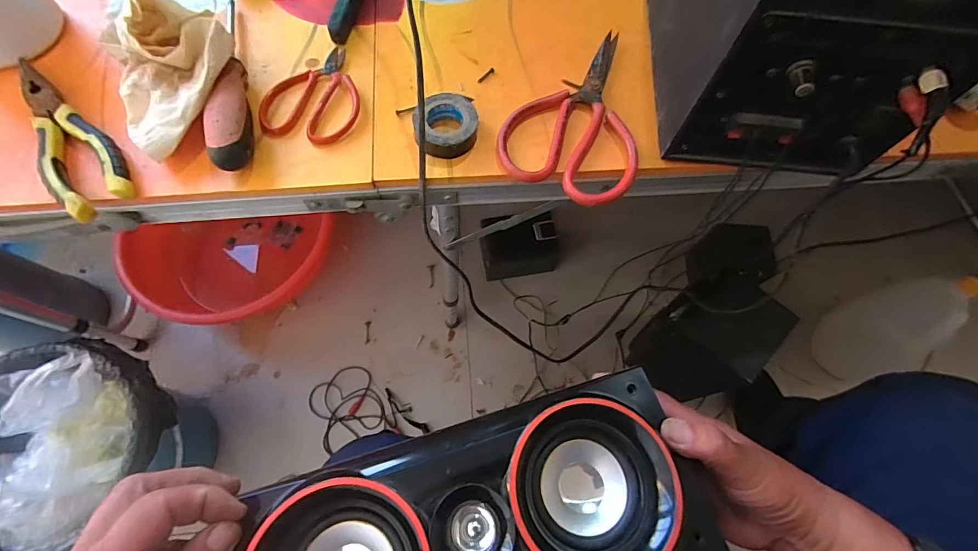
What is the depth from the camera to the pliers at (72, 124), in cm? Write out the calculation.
Edge pixels: (24, 58), (117, 198)
Physical size across the line of sight ≈ 13.6 cm
Apparent size = √((117 - 24)² + (198 - 58)²) = 168 px
Focal length ≈ 440 px
Depth = focal length · physical size / apparent size = 440 · 13.6 / 168 = 35.6 cm
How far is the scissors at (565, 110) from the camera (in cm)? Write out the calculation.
Edge pixels: (608, 32), (607, 203)
Physical size across the line of sight ≈ 15.1 cm
Apparent size = √((608 - 607)² + (203 - 32)²) = 171 px
Depth = focal length · physical size / apparent size = 440 · 15.1 / 171 = 38.9 cm
